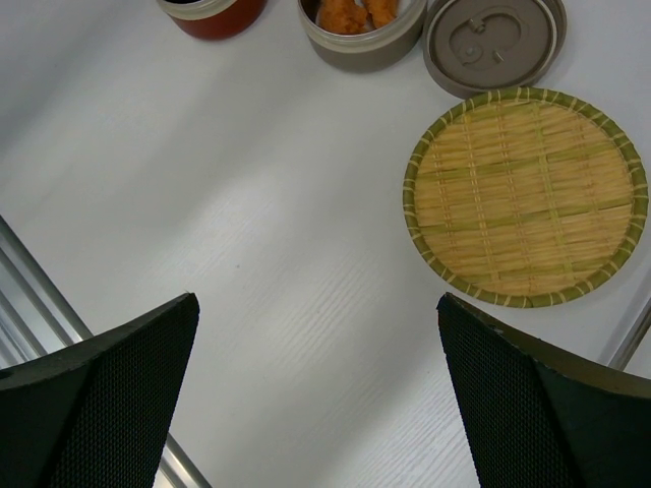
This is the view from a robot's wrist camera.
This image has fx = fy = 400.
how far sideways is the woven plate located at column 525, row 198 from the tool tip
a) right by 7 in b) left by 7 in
a) right by 7 in
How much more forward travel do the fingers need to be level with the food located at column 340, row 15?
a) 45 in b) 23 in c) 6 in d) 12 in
d) 12 in
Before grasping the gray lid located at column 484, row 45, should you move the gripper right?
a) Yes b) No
a) Yes
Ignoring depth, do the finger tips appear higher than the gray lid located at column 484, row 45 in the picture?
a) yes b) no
b) no
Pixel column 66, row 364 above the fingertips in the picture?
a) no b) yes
a) no
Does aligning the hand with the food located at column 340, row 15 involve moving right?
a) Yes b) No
a) Yes
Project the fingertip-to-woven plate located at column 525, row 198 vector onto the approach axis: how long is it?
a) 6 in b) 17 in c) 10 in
a) 6 in
